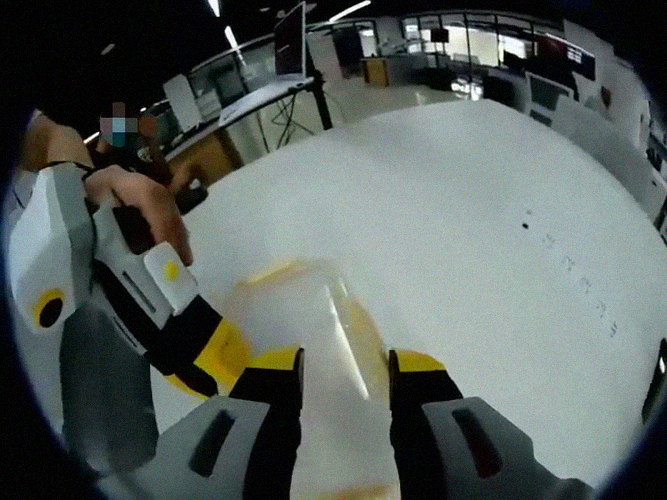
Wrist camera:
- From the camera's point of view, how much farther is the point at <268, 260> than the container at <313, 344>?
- about 78 mm
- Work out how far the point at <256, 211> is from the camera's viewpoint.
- about 355 mm
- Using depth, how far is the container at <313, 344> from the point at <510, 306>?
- about 203 mm
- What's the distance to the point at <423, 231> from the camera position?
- about 254 mm
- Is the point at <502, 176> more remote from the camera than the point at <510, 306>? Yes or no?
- yes
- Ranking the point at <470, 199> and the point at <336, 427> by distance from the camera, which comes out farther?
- the point at <470, 199>
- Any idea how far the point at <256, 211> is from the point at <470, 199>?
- about 339 mm
